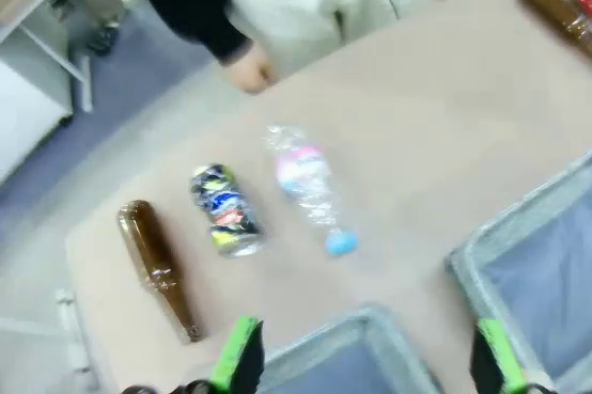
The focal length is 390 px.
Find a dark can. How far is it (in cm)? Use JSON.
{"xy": [226, 210], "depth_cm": 43.2}
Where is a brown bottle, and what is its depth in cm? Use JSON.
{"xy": [158, 268], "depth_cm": 43.5}
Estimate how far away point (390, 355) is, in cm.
38.3
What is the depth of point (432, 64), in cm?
48.0
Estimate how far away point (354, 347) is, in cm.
40.5
